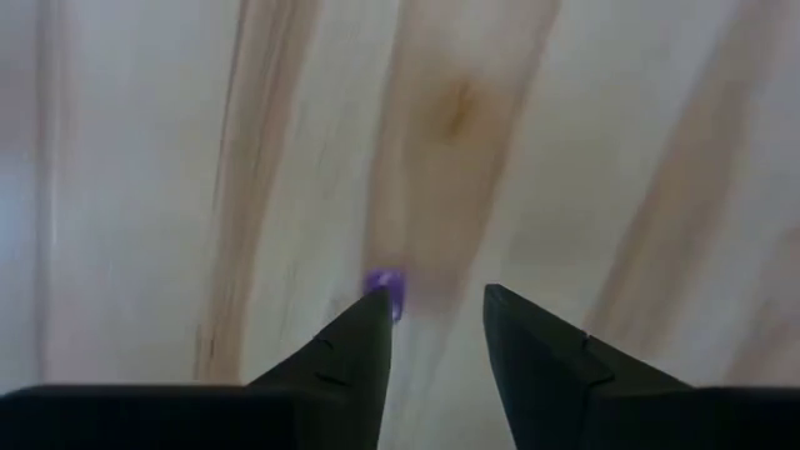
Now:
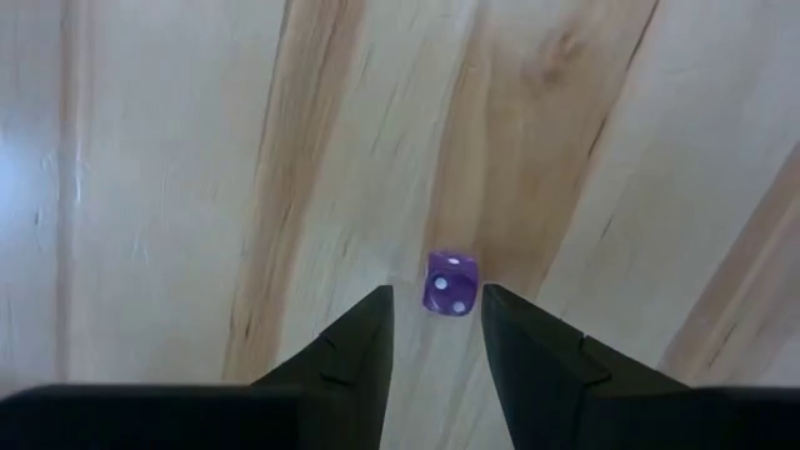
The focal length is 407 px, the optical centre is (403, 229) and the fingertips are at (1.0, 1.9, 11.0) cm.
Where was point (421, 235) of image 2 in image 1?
[360, 258]
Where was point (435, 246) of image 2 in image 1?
[371, 266]
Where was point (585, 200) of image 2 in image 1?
[491, 227]
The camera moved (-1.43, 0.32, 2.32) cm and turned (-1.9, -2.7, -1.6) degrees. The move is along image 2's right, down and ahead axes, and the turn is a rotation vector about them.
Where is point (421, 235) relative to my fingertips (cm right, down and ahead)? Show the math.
In image 1: (360, 258)
Lens distortion: small
With the camera's turn undone = (360, 258) rotated by (1.9, 2.7, 1.6) degrees = (379, 243)
Parallax in x = 379 - 421 = -42 px
Pixels from centre = 379 - 403 = -24 px
Depth = (focal length * move right - pixels from centre * move ahead) / parallax = (407 * (-1.43) - (-24) * 2.32) / (-42) = (-582.01 - (-55.68)) / (-42) = -526.33 / (-42) = 12.5 cm
Right of the camera = (x - centre x) * depth / focal length = (421 - 403) * 12.5 / 407 = 0.6 cm
Down from the camera = (y - centre y) * depth / focal length = (235 - 229) * 12.5 / 407 = 0.2 cm
From the fingertips = (right, down, depth) - fingertips = (0.6, 0.2, 12.5) - (1.0, 1.9, 11.0) = (-0.4, -1.7, 1.5) cm
Between the fingers? no
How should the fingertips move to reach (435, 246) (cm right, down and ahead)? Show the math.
In image 1: (371, 266)
Lens distortion: small
With the camera's turn undone = (371, 266) rotated by (1.9, 2.7, 1.6) degrees = (389, 252)
Parallax in x = 389 - 435 = -46 px
Pixels from centre = 389 - 403 = -14 px
Depth = (focal length * move right - pixels from centre * move ahead) / parallax = (407 * (-1.43) - (-14) * 2.32) / (-46) = (-582.01 - (-32.48)) / (-46) = -549.53 / (-46) = 11.9 cm
Right of the camera = (x - centre x) * depth / focal length = (435 - 403) * 11.9 / 407 = 0.9 cm
Down from the camera = (y - centre y) * depth / focal length = (246 - 229) * 11.9 / 407 = 0.5 cm
From the fingertips = (right, down, depth) - fingertips = (0.9, 0.5, 11.9) - (1.0, 1.9, 11.0) = (-0.1, -1.4, 0.9) cm
Between the fingers? maybe
